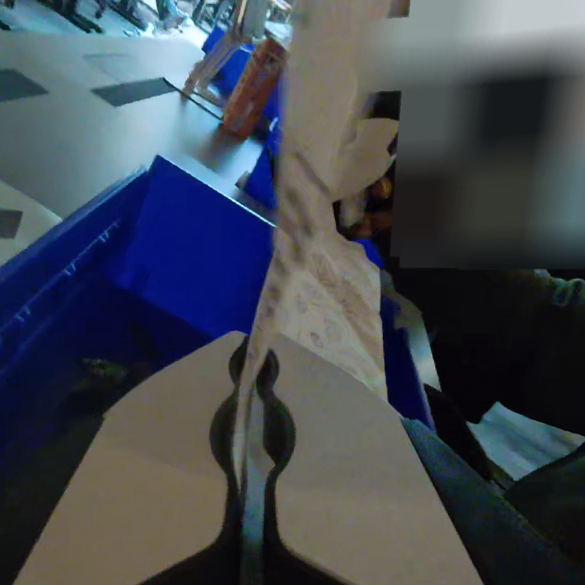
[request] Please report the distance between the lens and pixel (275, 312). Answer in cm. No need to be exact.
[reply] Approximately 11 centimeters.
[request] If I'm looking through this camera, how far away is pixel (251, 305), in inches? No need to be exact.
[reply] 16 inches or so.
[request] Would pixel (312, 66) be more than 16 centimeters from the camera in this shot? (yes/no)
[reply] no
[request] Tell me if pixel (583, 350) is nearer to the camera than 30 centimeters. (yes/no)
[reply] no
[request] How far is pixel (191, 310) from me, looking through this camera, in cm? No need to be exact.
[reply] I'd estimate 40 centimeters.
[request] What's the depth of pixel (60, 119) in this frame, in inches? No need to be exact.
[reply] Close to 23 inches.
